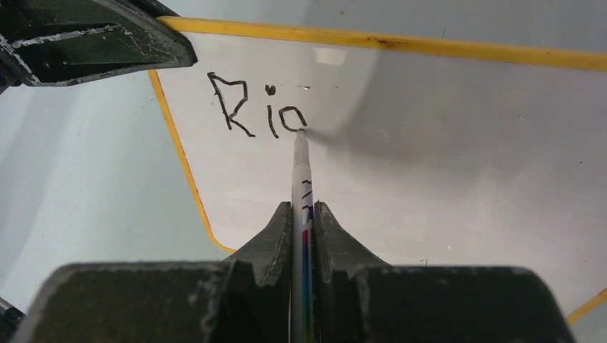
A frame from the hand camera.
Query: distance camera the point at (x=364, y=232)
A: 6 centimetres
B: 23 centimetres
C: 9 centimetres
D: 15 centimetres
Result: B
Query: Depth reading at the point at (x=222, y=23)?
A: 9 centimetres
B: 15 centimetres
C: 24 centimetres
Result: B
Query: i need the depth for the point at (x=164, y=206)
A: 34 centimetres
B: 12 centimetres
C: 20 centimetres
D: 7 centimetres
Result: A
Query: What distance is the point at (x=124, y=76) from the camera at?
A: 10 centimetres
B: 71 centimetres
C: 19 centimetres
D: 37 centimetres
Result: D
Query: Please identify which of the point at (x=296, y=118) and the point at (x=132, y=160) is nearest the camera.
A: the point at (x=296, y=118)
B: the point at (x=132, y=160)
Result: A
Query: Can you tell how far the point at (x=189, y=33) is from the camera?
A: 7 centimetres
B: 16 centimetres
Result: B
